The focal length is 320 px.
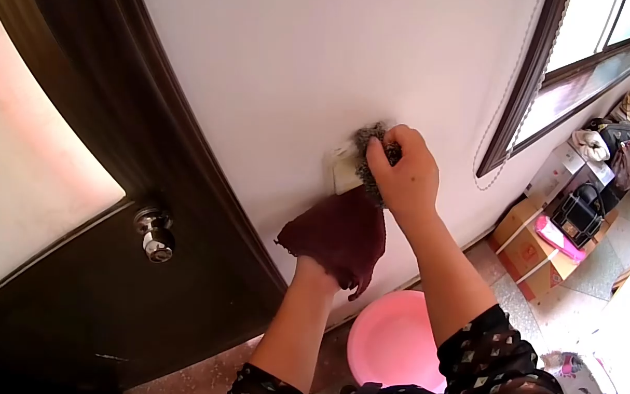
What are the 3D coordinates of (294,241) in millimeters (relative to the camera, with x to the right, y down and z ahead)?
(-24, 52, 368)

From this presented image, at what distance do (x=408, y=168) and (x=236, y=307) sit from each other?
3.015 feet

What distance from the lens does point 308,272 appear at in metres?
0.35

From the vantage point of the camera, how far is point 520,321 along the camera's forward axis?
110.3cm

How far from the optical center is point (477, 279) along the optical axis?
0.945ft

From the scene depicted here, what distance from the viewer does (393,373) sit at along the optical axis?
0.85 m

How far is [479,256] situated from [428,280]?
3.961 feet

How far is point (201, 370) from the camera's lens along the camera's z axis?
1.15 m

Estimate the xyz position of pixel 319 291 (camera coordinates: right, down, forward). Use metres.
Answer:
(0.005, 0.107, 0.353)

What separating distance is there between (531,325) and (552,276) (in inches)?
11.57

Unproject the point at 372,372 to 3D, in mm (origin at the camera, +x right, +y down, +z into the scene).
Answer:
(165, 515, 824)

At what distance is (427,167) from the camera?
319mm

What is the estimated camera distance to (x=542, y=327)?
1076mm

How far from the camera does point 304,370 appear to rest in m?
0.32

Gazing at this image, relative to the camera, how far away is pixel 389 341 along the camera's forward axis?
2.813 feet
